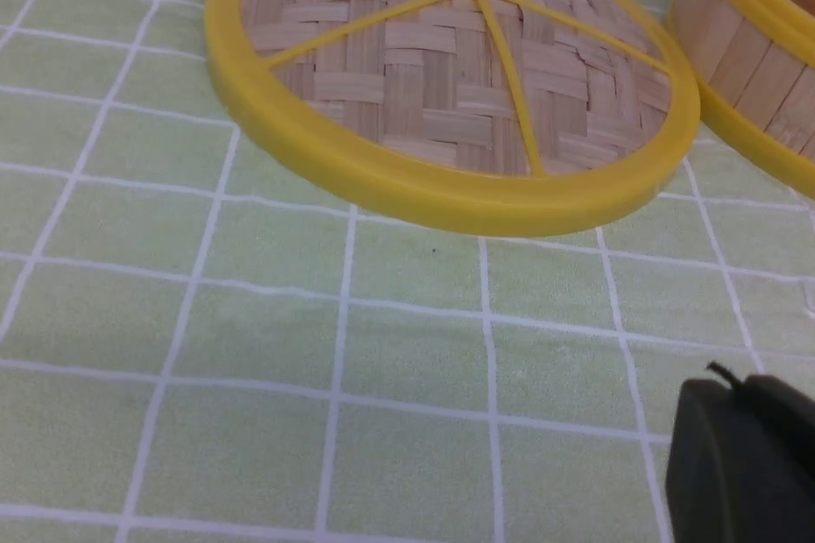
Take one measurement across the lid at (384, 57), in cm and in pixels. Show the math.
Actual size ≈ 20.8 cm
Endpoints: (205, 3), (688, 149)
Size in the image = √((688 − 205)² + (149 − 3)²) = 505 px
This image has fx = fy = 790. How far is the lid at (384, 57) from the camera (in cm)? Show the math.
Distance = focal length × actual size / size in the image = 790 × 20.8 / 505 = 32.5 cm
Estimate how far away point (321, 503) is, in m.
0.21
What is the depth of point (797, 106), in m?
0.34
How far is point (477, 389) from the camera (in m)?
0.24
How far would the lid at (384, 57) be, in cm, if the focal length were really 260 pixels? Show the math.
Distance = focal length × actual size / size in the image = 260 × 20.8 / 505 = 10.7 cm
